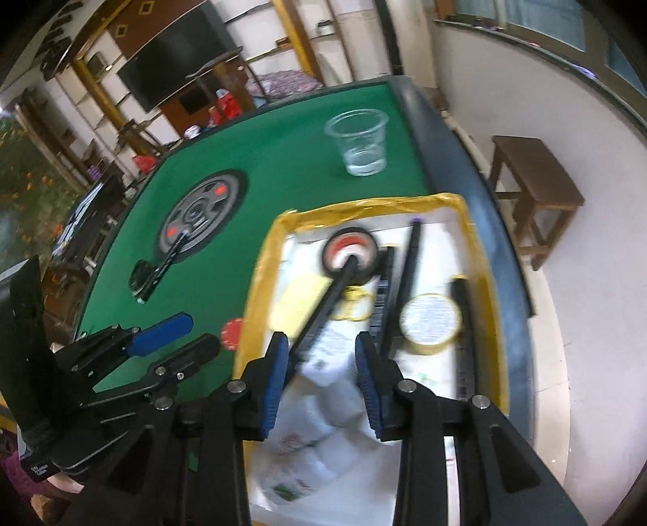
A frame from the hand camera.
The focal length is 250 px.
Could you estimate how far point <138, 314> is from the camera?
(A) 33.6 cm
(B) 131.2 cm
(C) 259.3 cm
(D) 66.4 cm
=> (A) 33.6 cm
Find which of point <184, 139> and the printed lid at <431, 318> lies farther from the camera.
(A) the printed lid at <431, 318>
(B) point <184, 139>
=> (B) point <184, 139>
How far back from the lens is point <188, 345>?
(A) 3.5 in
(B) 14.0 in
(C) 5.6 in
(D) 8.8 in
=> (C) 5.6 in
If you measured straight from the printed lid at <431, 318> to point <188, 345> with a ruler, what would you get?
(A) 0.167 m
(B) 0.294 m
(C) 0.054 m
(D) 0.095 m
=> (A) 0.167 m
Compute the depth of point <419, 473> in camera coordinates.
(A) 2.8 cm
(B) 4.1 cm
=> (B) 4.1 cm
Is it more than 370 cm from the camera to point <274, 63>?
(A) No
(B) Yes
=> (A) No
